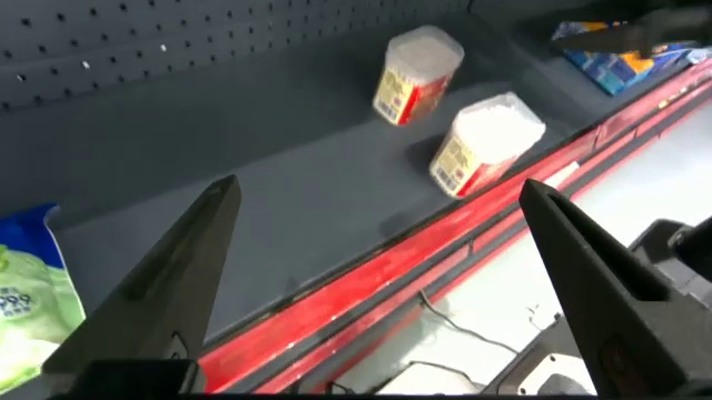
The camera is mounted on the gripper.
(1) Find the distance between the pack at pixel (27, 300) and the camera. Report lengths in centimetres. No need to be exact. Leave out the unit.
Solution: 22
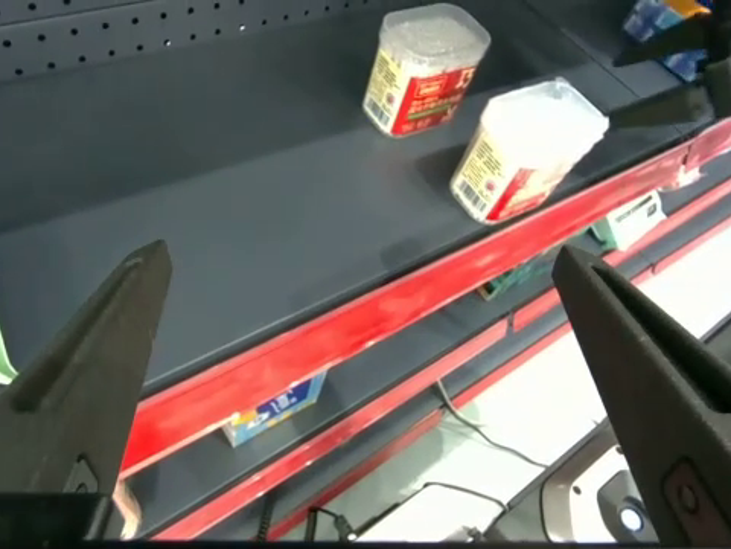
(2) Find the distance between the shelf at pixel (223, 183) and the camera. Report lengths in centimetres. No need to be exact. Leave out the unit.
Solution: 36
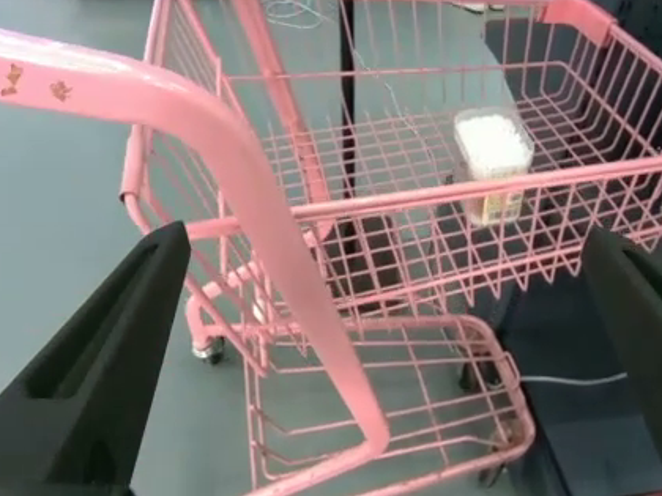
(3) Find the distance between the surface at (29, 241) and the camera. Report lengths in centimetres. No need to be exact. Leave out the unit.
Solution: 131
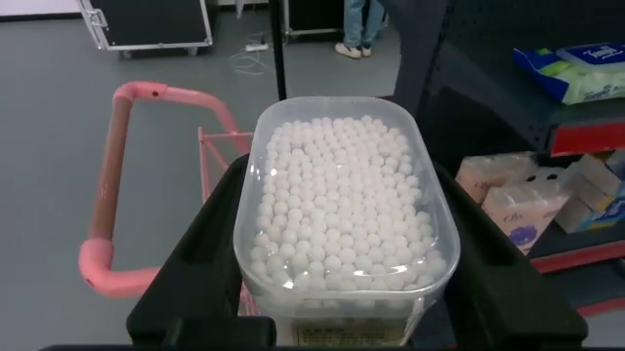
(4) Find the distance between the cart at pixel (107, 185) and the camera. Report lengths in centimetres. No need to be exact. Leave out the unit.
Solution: 45
